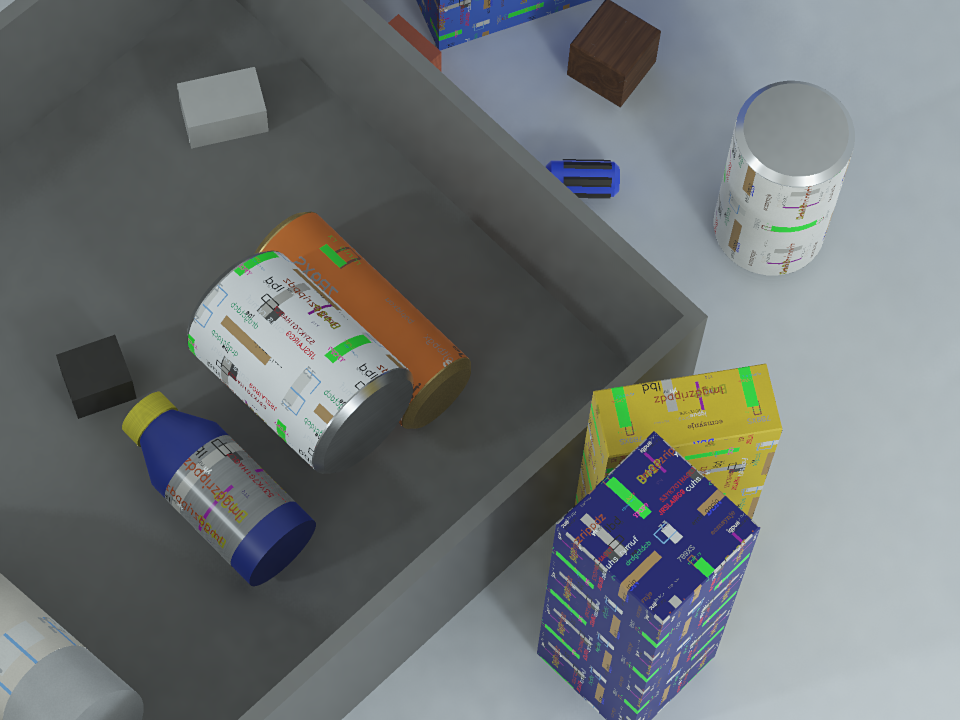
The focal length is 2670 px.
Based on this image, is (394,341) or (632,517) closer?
(632,517)

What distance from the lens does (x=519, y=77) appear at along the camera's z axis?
1612 millimetres

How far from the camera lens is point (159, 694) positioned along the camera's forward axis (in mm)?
1451

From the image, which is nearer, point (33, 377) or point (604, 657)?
point (604, 657)

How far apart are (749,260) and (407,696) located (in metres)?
0.323

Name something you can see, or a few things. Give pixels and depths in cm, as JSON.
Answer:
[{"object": "box", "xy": [643, 582], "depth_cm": 126.5}]

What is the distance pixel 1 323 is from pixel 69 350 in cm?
5.8

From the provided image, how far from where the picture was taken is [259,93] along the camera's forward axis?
157.1 cm

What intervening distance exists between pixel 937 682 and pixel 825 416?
16.6 centimetres

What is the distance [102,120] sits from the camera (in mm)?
1590

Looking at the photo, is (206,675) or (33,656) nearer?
(33,656)

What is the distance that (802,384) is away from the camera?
5.041 ft

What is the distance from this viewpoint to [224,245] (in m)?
1.559

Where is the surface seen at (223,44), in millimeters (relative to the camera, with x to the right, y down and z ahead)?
(-155, -190, 1613)

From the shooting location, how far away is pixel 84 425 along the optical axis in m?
1.512

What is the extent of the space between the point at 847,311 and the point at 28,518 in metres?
0.484

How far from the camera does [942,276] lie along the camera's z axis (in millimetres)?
1566

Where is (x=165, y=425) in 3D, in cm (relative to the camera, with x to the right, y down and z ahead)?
(-17.3, 3.6, 146.8)
